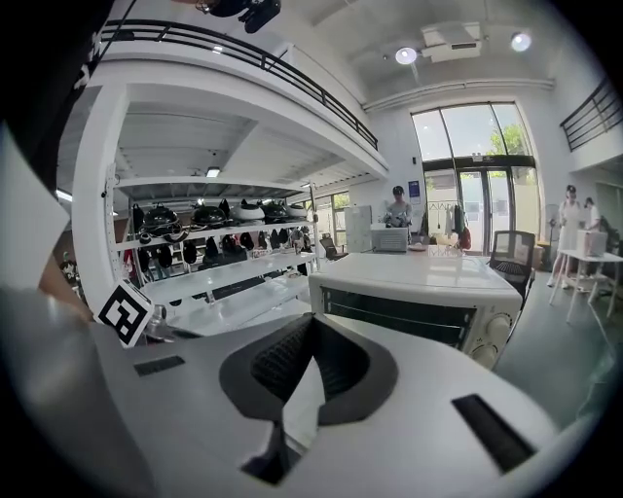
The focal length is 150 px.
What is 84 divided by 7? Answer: 12
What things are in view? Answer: There are shelves with dark items, a white oven-like appliance, a mesh-backed chair, tall glass doors, railings and a few people.
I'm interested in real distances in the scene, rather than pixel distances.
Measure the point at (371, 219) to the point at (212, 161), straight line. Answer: about 4.44 meters
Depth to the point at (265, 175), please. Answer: about 3.80 meters
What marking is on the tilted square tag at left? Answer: A black and white fiducial pattern
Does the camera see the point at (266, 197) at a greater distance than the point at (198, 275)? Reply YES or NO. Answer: YES
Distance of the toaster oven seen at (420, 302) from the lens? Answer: about 0.21 meters
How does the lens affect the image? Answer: It gives a wide fisheye view with curved lines and dark corners.
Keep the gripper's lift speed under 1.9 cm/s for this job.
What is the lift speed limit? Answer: The lift speed must stay under 1.9 cm/s.
